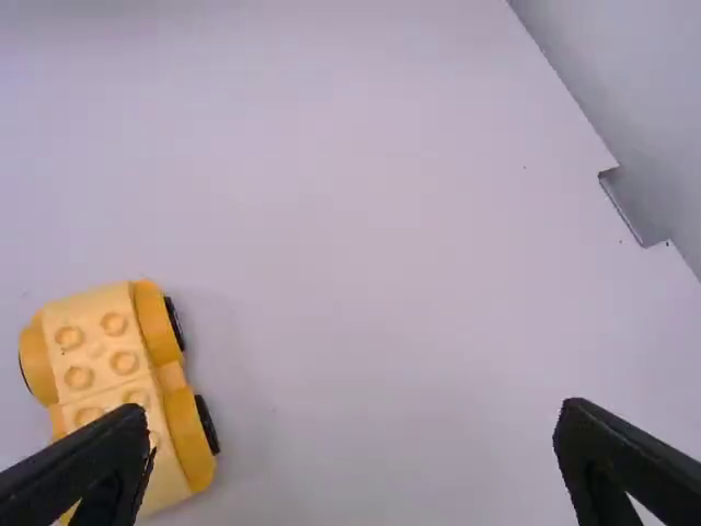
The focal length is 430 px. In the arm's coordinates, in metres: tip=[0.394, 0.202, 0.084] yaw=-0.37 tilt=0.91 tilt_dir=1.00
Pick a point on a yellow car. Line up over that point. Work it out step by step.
Yellow car: pixel (101, 350)
Spot straight below the gripper: (294, 447)
Offset right in the picture: about -0.079 m
Offset up in the picture: about 0.033 m
Picture right, in the arm's axes = (cos(yaw), sin(yaw)) = (cos(-0.37), sin(-0.37)) = (0.932, -0.362)
Picture up, in the arm's axes = (-sin(yaw), cos(yaw)) = (0.362, 0.932)
Move = offset right * picture right + offset up * picture up = -0.079 * (0.932, -0.362) + 0.033 * (0.362, 0.932) = (-0.062, 0.059) m
New position = tip + move = (0.394, 0.202) + (-0.062, 0.059) = (0.332, 0.261) m
Distance to move = sqrt((-0.062)^2 + 0.059^2) = 0.086 m
Lined up already (within 0.02 m)? 0.086 >= 0.02, so no
